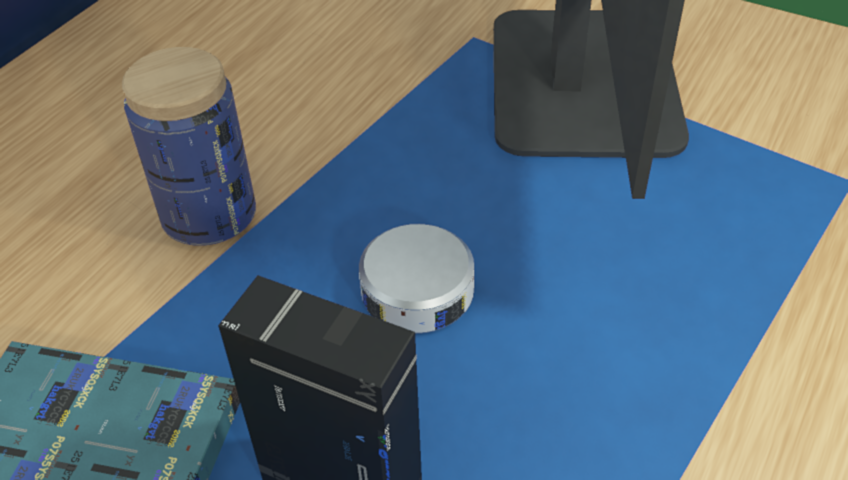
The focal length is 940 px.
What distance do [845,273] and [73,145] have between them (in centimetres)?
66.0

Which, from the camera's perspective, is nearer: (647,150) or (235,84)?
(647,150)

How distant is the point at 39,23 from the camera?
1022 mm

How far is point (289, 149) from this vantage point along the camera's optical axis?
83.9cm

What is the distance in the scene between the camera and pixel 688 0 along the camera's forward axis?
99.0cm

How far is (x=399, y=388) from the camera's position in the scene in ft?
1.615

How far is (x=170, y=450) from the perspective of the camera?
1.971ft

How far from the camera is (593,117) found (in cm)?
84.3

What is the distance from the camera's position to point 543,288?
0.719m

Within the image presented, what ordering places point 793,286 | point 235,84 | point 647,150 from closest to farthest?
point 647,150, point 793,286, point 235,84

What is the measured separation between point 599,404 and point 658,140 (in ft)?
0.910

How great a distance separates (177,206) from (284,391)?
0.262 m

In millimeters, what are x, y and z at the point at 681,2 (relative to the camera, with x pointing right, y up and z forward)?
(135, 124, 494)

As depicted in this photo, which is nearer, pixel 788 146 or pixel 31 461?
pixel 31 461

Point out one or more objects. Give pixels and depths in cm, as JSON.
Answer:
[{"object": "can", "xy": [417, 277], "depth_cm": 68.2}]

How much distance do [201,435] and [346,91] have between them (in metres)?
0.398

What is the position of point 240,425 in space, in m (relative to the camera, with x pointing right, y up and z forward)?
(-0.124, -0.126, 0.640)

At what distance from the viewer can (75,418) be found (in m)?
0.619
